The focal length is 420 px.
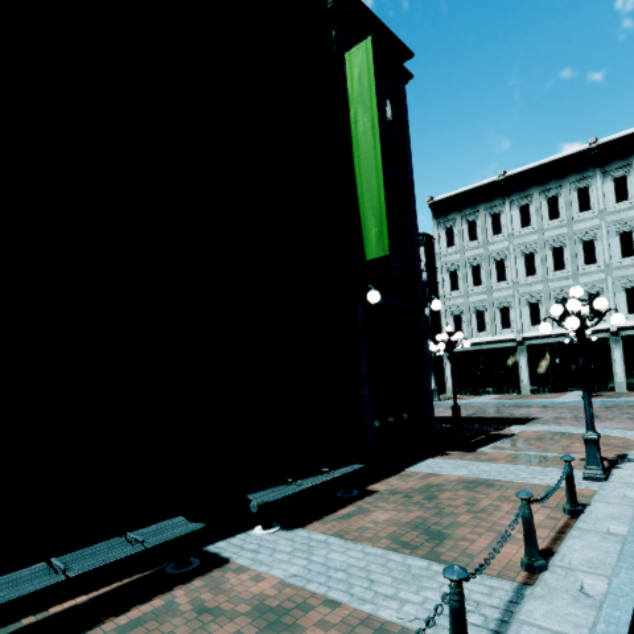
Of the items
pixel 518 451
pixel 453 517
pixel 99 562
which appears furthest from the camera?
pixel 518 451

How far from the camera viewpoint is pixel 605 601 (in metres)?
3.64

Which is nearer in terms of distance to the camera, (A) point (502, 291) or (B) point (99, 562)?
(B) point (99, 562)

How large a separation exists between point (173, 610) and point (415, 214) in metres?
11.2

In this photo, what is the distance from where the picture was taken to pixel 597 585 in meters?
3.93

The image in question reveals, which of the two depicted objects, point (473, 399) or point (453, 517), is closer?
point (453, 517)

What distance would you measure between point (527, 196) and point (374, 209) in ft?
64.6

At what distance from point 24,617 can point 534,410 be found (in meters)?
19.0

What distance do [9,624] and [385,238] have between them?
340 inches

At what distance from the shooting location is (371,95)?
10073 mm

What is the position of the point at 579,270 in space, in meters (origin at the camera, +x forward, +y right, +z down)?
(22.83, 14.91, -2.65)

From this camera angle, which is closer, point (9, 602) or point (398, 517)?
point (9, 602)

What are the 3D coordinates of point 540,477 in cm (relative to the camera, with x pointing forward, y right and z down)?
(778, 447, 319)

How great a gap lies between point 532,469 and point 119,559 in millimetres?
7733

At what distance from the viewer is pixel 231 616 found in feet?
14.2

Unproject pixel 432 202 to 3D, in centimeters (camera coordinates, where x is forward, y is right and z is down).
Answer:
(2884, 802, -772)

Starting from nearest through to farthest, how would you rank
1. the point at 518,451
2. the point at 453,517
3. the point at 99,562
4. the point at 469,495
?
the point at 99,562, the point at 453,517, the point at 469,495, the point at 518,451

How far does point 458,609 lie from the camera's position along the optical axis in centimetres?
303

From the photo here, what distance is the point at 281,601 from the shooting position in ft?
14.7

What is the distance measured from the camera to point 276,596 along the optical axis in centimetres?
461

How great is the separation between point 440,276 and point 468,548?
25.2 m

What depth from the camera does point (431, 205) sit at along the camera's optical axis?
29042 millimetres

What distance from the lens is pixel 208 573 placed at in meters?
5.40
